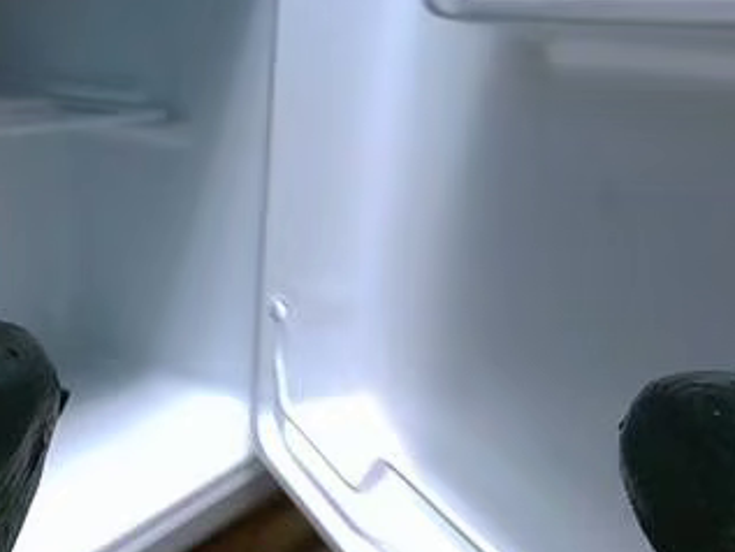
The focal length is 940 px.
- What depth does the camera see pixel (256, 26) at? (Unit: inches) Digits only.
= 17.7
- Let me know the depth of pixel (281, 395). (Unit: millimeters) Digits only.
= 463
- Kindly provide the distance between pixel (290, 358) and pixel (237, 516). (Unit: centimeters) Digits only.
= 8.2
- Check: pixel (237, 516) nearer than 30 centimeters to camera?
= no
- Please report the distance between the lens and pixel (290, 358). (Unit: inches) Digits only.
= 18.1
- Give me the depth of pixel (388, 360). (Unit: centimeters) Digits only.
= 45.7
